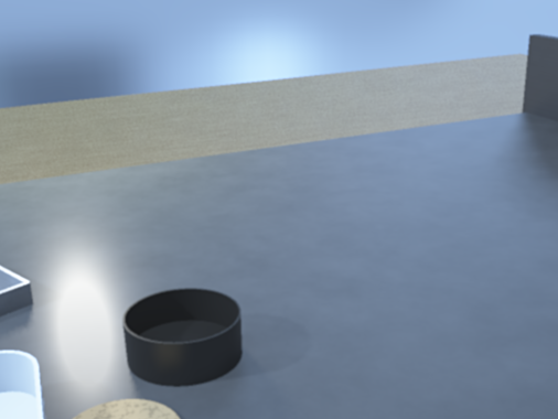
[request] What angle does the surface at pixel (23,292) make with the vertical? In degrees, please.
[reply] 0°
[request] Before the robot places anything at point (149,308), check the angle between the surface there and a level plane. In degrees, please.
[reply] 90°
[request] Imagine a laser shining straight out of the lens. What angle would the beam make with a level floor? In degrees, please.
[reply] 20°
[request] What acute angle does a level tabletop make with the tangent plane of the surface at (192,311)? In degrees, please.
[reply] 90°
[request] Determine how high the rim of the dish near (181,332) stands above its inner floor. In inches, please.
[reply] 1.3 in
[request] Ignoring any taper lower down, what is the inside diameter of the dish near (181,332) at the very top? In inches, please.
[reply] 3.9 in
